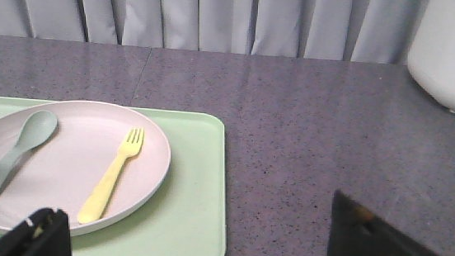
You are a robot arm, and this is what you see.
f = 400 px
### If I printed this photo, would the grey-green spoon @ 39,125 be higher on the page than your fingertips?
yes

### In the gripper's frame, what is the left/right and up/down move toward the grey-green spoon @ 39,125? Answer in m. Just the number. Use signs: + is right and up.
[-0.193, -0.113]

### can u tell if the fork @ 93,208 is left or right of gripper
left

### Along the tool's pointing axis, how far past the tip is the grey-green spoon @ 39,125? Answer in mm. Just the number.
379

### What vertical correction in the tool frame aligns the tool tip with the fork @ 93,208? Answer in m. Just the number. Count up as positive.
-0.150

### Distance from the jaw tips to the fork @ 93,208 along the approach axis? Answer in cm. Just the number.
25.0

